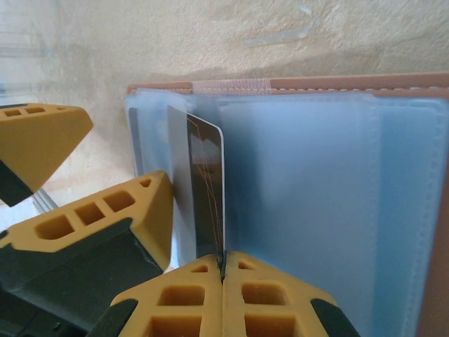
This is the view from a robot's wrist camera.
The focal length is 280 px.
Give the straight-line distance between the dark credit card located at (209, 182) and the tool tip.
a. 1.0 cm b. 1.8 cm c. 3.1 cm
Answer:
c
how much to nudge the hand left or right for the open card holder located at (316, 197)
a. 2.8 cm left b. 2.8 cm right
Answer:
b
